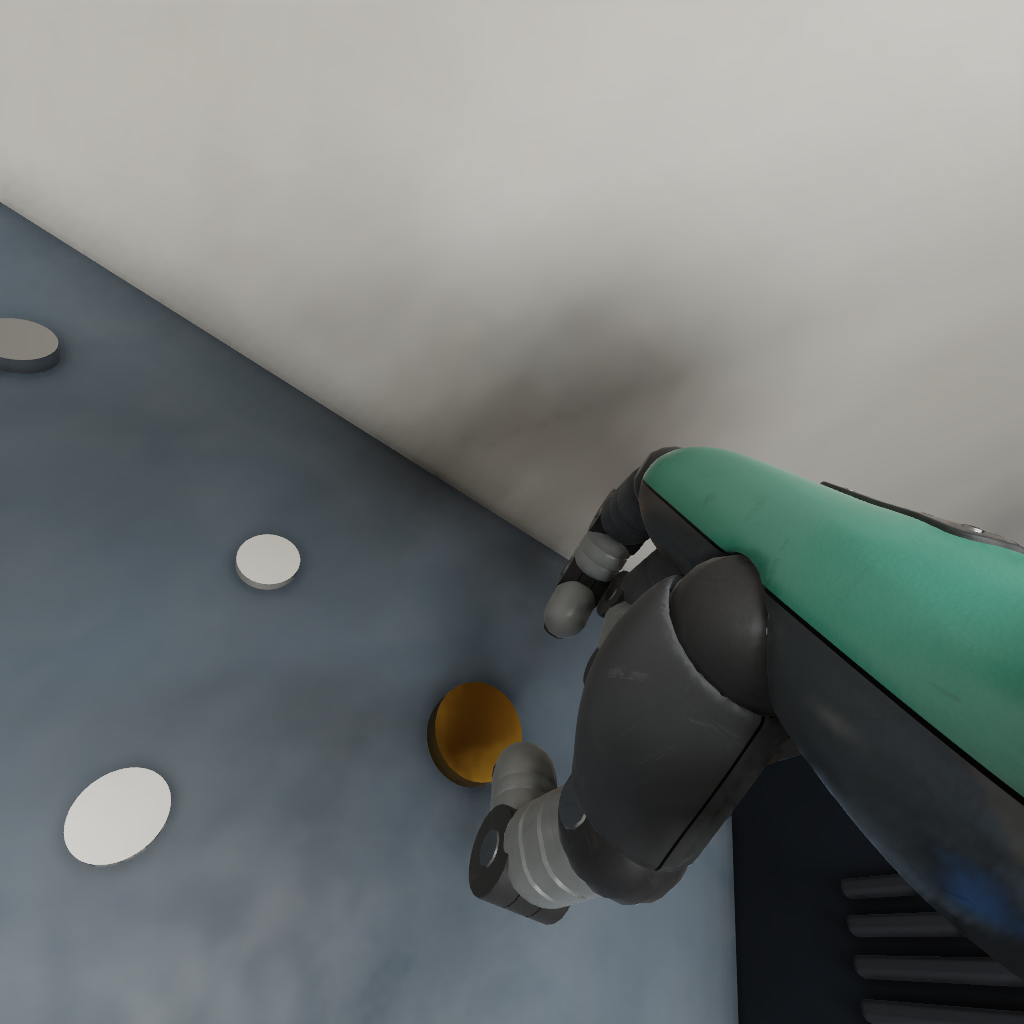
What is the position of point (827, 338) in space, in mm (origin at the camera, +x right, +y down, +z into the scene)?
(129, -71, 204)

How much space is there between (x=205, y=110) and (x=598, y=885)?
12.55 inches

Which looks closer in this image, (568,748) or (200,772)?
(200,772)

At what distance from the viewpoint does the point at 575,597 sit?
21.3 cm

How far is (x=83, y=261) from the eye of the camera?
0.924 feet

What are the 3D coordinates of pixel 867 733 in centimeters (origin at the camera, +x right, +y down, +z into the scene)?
(4.6, 2.8, 6.4)

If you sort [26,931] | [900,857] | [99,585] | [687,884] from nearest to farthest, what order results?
1. [900,857]
2. [26,931]
3. [99,585]
4. [687,884]

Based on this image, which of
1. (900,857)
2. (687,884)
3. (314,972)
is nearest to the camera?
(900,857)

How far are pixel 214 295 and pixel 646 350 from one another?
0.237m

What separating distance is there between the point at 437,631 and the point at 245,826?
10.7cm

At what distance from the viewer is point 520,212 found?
208mm

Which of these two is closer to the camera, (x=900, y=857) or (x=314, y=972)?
(x=900, y=857)

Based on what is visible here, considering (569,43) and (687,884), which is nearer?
(569,43)

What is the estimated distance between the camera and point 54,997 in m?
0.132

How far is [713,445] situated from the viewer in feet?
0.813

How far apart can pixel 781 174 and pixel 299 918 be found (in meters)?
0.302

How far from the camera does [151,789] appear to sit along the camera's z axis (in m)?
0.161

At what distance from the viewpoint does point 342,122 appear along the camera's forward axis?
0.206 m

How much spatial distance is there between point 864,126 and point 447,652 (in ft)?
0.846

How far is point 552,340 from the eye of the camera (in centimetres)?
23.8

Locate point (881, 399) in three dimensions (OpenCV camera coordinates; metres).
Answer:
(0.158, -0.048, 0.213)

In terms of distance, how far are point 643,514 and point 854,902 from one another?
0.187 m

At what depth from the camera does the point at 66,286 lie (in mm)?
266
